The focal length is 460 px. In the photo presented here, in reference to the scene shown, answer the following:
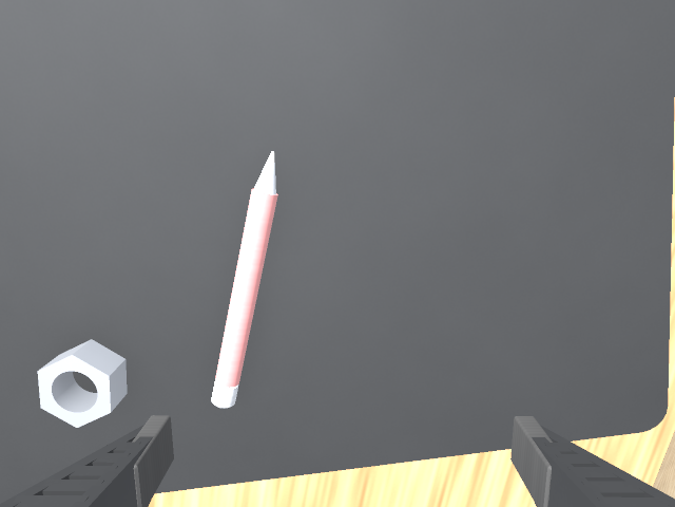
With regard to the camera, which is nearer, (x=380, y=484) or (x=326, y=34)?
(x=326, y=34)

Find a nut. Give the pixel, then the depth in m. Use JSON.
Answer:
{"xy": [72, 395], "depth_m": 0.175}

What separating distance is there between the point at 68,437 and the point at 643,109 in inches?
9.81

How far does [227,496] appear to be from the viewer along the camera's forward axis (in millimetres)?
193

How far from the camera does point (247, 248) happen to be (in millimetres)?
159

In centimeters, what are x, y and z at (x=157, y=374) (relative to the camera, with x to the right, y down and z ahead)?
(-7.1, 4.7, 18.0)

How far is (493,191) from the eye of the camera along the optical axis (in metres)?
0.163

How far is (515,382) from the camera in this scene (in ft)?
0.591

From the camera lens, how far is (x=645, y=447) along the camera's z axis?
18.7 cm

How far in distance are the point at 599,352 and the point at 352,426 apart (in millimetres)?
100

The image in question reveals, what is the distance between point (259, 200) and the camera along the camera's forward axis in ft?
0.507

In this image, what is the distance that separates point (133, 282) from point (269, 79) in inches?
3.50

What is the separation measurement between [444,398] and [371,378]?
0.030 m

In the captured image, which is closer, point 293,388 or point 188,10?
point 188,10

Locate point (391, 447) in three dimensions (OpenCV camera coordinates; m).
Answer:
(0.022, 0.079, 0.187)

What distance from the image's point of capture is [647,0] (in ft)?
0.487

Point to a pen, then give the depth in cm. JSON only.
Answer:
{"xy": [246, 286], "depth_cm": 16.2}

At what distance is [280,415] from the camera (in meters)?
0.184
